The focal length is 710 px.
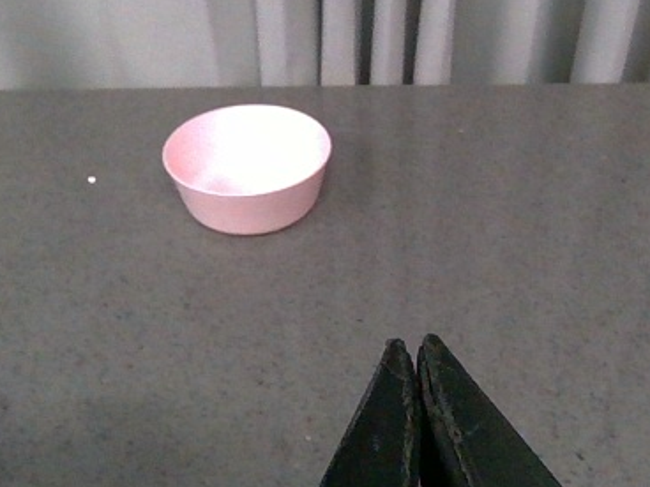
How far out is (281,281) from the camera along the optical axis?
45.4 cm

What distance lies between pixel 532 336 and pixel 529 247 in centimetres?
8.3

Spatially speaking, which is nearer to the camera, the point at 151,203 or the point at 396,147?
the point at 151,203

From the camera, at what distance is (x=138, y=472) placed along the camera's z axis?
0.353m

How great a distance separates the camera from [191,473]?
35.1cm

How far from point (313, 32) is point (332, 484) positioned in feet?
1.993

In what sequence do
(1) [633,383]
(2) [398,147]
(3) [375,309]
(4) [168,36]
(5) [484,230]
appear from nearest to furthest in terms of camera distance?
1. (1) [633,383]
2. (3) [375,309]
3. (5) [484,230]
4. (2) [398,147]
5. (4) [168,36]

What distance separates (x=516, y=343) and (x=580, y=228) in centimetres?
12.6

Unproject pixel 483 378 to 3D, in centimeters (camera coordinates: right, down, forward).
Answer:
(8.7, 7.4, 38.9)

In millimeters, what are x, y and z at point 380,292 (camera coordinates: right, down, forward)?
(35, 30, 444)

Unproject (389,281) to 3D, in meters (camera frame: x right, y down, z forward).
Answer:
(0.042, 0.024, 0.451)

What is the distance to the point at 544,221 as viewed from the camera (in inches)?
19.60

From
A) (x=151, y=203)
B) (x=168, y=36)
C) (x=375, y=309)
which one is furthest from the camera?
(x=168, y=36)

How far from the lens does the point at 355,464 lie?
0.244 ft

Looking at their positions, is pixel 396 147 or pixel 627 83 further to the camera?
pixel 627 83

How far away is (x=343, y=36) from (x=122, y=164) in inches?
8.95

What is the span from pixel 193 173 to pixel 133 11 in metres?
0.204

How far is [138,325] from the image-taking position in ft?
1.404

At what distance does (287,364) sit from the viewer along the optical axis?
401 mm

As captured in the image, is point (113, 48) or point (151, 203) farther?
point (113, 48)

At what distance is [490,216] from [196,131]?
22.6 cm

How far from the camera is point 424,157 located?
564 millimetres

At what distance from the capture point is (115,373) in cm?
40.1
